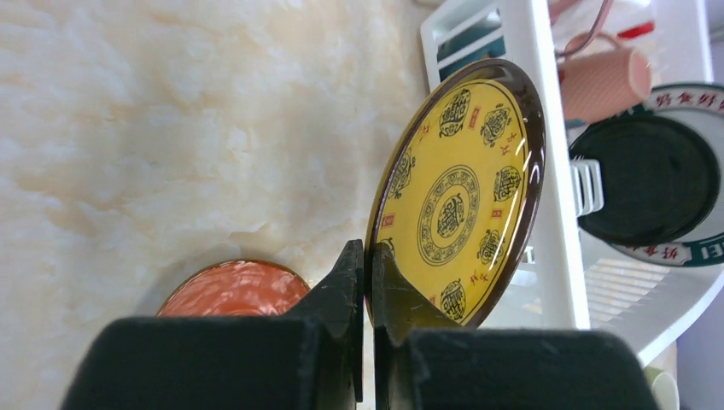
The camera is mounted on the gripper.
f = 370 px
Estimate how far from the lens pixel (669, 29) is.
~40.5cm.
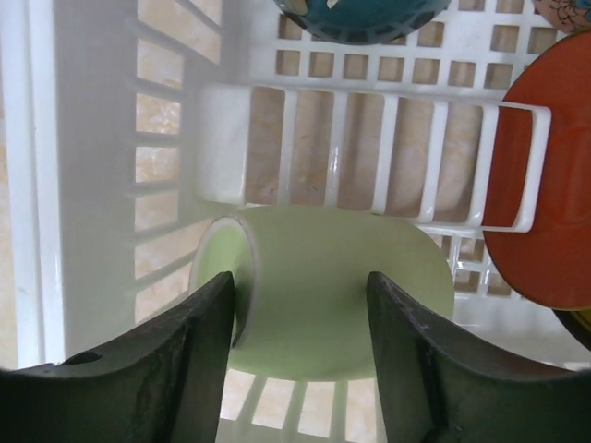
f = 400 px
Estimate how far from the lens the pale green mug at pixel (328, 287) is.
~14.9cm.
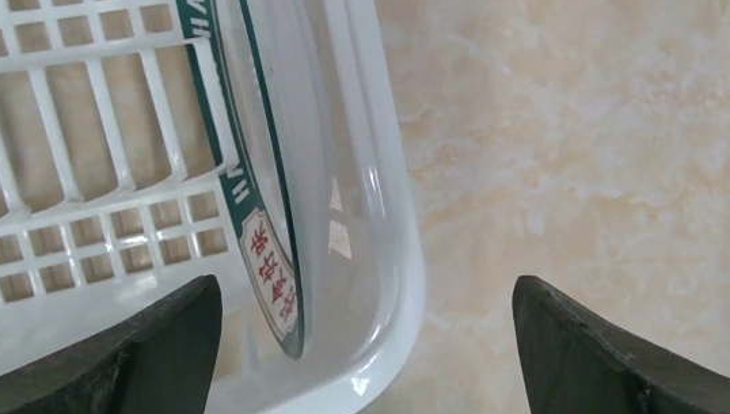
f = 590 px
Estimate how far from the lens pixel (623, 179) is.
~38.1cm.
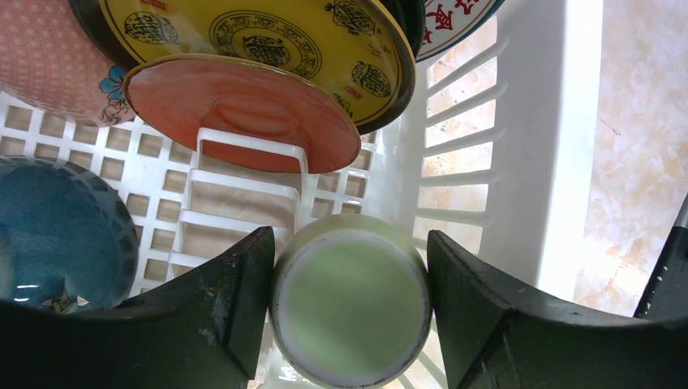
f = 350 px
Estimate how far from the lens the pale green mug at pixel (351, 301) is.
~12.6cm.
